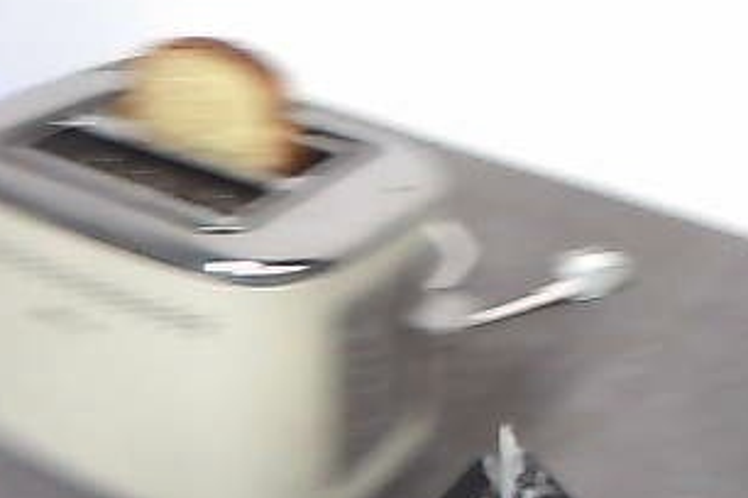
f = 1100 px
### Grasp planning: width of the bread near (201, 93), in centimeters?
5.7 cm

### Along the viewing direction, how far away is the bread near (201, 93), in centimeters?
53.0 cm

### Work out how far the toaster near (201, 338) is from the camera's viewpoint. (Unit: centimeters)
48.7 cm

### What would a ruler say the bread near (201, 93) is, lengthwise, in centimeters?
8.6 cm

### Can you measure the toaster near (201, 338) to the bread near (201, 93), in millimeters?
123 mm

